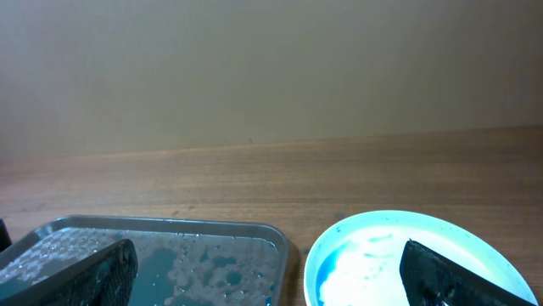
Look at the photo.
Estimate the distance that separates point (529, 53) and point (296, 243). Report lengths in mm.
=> About 535 mm.
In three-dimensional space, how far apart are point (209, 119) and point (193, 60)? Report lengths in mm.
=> About 132 mm.
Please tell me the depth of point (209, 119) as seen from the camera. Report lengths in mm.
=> About 634 mm.
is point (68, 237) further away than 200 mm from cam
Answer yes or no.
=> Yes.
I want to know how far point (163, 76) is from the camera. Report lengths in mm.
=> About 600 mm.
